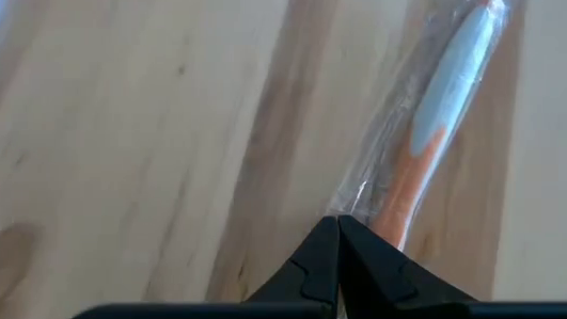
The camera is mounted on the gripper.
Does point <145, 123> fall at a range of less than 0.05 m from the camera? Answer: no
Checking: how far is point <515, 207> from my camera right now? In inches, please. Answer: 4.2
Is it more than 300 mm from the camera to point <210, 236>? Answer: no
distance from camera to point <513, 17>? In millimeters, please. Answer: 123
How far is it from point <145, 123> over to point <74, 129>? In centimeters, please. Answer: 2.4
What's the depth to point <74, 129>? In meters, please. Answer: 0.120
